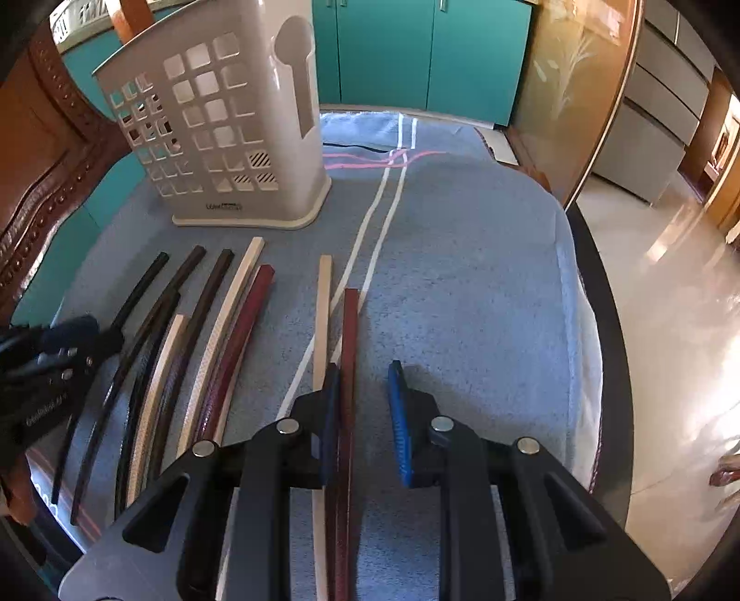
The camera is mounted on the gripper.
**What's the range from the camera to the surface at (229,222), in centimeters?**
Roughly 18.3 centimeters from the viewpoint.

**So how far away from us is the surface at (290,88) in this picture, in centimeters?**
Somewhere near 11.1 centimeters.

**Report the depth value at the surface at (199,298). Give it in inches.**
5.8 inches, roughly.

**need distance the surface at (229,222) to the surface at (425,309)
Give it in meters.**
It's about 0.148 meters.

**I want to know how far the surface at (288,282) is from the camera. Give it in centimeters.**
The depth is 15.7 centimeters.

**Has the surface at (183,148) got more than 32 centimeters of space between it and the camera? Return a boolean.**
False

